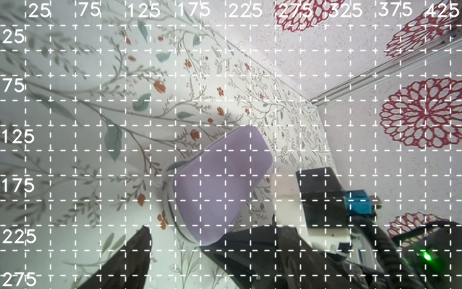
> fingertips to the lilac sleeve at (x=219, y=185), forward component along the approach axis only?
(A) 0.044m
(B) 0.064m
(B)
